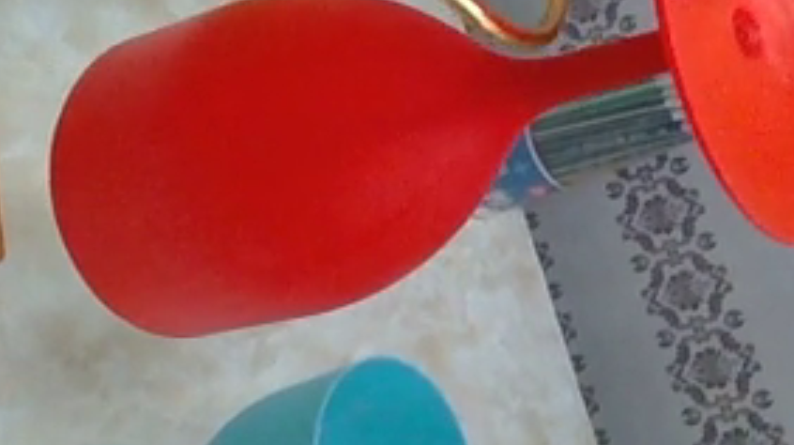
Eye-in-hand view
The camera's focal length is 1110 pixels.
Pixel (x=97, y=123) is 22 cm above the tabletop.
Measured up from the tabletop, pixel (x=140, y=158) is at 23 cm.
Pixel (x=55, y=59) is 0 cm above the tabletop.
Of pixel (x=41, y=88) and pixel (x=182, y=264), pixel (x=182, y=264) is higher.
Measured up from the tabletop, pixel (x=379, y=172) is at 29 cm.
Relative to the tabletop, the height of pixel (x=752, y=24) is 36 cm.
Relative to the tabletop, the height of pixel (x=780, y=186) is 36 cm.
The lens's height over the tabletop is 42 cm.
